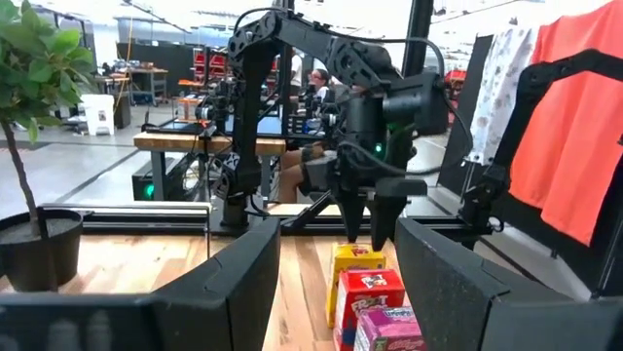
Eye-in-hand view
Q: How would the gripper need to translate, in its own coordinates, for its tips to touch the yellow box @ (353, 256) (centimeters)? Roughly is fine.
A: right 4 centimeters, down 20 centimeters, forward 28 centimeters
